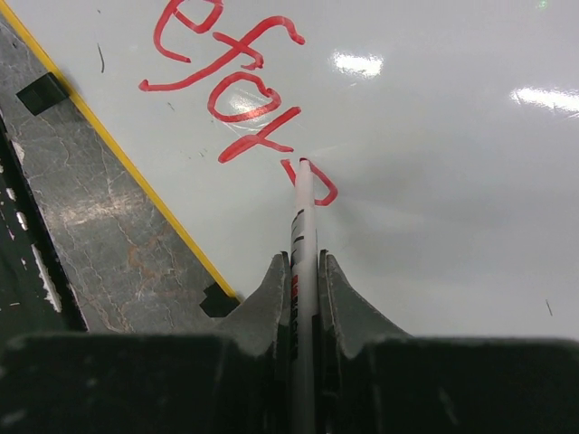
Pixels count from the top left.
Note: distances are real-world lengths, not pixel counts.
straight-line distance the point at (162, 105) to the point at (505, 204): 16 cm.
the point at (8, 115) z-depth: 22 cm.
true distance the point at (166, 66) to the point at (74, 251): 14 cm.
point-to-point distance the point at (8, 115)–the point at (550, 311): 30 cm.
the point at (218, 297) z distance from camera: 26 cm.
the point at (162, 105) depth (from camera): 19 cm.
